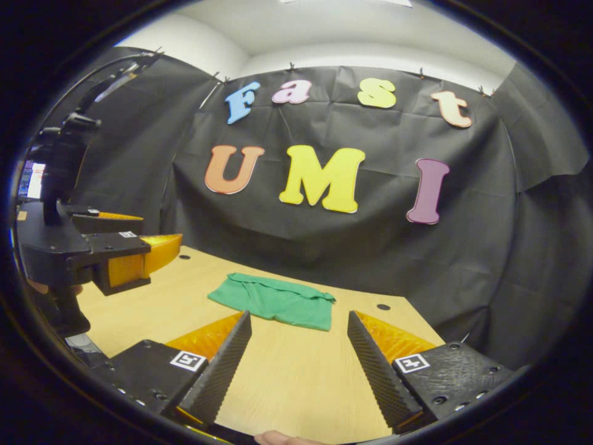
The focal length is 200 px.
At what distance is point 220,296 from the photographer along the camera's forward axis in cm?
52.7

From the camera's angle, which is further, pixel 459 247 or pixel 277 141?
pixel 277 141

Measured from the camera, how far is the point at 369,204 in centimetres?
74.4

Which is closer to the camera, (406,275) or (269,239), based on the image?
(406,275)

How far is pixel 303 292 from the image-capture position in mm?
675

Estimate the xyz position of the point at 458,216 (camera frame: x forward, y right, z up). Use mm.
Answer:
(620, 675, 37)

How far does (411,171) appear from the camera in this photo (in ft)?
2.249

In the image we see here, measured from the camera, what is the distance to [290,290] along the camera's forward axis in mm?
677

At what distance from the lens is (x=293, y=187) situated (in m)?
0.858

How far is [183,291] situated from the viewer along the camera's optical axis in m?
0.507

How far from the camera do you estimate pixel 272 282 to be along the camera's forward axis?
702 millimetres

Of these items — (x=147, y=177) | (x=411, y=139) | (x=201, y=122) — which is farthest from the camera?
(x=201, y=122)

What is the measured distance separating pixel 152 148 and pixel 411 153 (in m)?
1.318

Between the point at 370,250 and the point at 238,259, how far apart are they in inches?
24.65

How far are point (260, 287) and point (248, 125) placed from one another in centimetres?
93.5

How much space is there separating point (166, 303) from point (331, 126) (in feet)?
3.277

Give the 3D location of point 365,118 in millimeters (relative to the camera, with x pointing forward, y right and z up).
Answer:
(764, 318, 551)

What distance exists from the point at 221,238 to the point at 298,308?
0.598m

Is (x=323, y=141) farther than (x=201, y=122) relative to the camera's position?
No

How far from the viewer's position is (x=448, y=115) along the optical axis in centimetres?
60.7

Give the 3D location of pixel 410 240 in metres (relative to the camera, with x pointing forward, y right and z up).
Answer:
(0.707, 0.462, -0.082)

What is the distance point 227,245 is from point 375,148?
0.869 metres

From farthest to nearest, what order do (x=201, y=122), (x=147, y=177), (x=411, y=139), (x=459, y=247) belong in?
(x=201, y=122)
(x=147, y=177)
(x=411, y=139)
(x=459, y=247)
